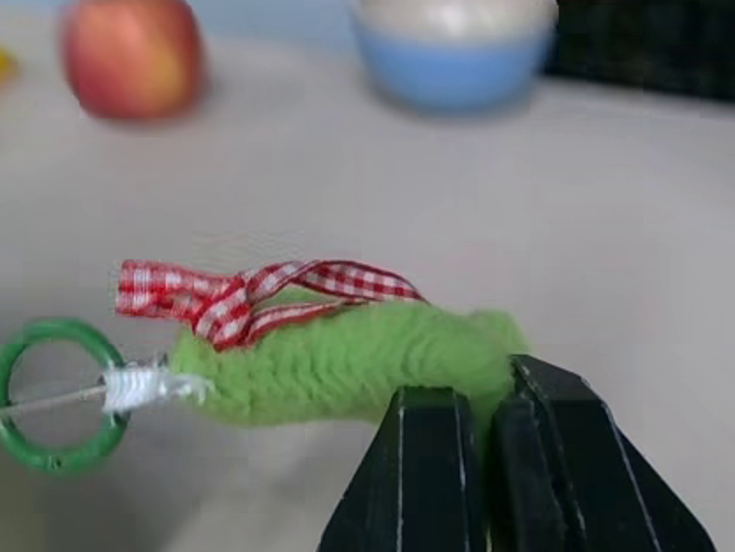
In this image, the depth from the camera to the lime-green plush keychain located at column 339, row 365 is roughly 95 mm.
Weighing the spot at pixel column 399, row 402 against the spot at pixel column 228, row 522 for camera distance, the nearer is the spot at pixel column 399, row 402.
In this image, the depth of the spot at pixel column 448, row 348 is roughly 87 mm.
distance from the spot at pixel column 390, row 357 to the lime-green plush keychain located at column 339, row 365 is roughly 8 mm
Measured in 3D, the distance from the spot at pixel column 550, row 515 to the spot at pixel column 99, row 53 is 443 mm.
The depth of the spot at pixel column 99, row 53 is 437 mm.
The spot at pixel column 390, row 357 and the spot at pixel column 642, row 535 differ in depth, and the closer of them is the spot at pixel column 642, row 535.
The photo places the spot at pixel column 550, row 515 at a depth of 63 mm.
